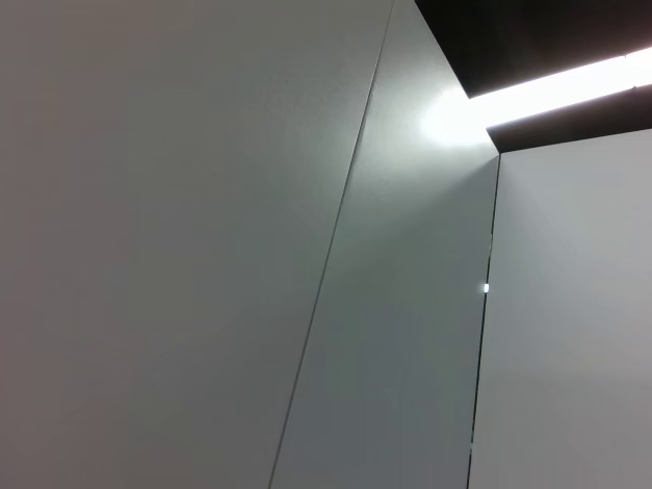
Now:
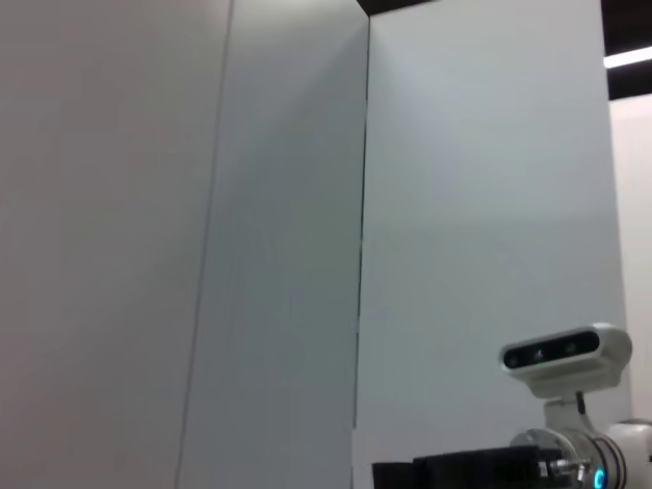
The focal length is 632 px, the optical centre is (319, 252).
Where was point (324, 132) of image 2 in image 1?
[444, 250]
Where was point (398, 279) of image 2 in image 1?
[518, 432]
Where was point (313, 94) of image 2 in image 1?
[436, 208]
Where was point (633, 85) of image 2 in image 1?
out of view
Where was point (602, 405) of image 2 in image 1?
out of view
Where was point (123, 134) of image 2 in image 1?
[239, 185]
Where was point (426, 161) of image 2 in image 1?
[558, 299]
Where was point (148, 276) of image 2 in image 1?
[238, 348]
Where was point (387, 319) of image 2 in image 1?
[501, 481]
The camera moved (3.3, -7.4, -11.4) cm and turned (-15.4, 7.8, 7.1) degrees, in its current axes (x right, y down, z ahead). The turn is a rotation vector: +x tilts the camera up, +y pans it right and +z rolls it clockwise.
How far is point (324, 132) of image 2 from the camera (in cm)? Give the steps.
In image 1: (444, 250)
Lens distortion: small
Corrected for the turn = (444, 250) rotated by (15.4, -7.8, -7.1) degrees = (347, 67)
Disparity in y = 67 − 132 = -65 px
Pixels from centre = 67 − 252 = -185 px
Depth = (focal length × move down − pixels from centre × move ahead) / disparity = (632 × (-7.4) − (-185) × (-11.4)) / (-65) = (-4676.8 − 2109) / (-65) = -6785.8 / (-65) = 104.4 cm
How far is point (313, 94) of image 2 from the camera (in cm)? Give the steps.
In image 1: (436, 208)
Lens distortion: small
Corrected for the turn = (436, 208) rotated by (15.4, -7.8, -7.1) degrees = (335, 22)
Disparity in y = 22 − 94 = -72 px
Pixels from centre = 22 − 252 = -230 px
Depth = (focal length × move down − pixels from centre × move ahead) / disparity = (632 × (-7.4) − (-230) × (-11.4)) / (-72) = (-4676.8 − 2622) / (-72) = -7298.8 / (-72) = 101.4 cm
